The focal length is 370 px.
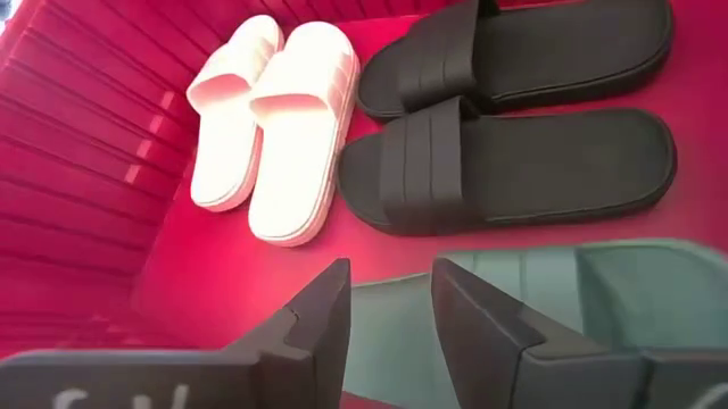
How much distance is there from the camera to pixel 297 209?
1.108 ft

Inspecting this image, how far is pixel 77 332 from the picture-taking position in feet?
1.002

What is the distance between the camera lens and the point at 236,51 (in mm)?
395

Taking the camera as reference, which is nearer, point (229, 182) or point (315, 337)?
point (315, 337)

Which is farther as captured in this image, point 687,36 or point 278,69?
point 278,69

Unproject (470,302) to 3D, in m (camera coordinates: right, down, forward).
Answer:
(0.023, 0.020, 0.078)

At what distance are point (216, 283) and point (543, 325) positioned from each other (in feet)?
1.188

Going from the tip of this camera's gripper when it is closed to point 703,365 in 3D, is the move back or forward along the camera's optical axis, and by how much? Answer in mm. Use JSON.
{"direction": "back", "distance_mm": 74}

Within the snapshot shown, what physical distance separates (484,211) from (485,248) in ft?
0.107

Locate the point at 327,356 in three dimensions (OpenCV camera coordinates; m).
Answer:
(-0.006, 0.027, 0.066)

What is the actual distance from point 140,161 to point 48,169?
0.272ft

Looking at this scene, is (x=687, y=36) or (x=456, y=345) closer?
(x=456, y=345)

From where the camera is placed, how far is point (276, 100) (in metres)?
0.370

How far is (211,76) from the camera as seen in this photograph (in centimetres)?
39.5

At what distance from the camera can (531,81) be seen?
273 millimetres

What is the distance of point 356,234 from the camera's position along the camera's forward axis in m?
0.333

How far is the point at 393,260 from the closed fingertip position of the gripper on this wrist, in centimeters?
20.2

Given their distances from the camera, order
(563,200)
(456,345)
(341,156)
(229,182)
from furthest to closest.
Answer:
(229,182)
(341,156)
(563,200)
(456,345)

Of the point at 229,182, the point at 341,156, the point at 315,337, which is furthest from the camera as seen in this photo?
the point at 229,182

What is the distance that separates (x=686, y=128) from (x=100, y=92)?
1.633 ft

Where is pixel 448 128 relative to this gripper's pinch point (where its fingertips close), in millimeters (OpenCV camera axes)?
(52, -75, 159)

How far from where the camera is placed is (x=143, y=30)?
0.394 m

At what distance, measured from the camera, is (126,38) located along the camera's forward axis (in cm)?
37.9

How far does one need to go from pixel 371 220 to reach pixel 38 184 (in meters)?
0.308

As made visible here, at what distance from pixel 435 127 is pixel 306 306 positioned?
0.731 feet

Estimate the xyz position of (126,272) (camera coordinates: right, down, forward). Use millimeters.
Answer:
(-264, 73, 413)

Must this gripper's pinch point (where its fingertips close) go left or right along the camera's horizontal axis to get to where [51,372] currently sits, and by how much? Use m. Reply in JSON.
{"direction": "left", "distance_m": 0.040}
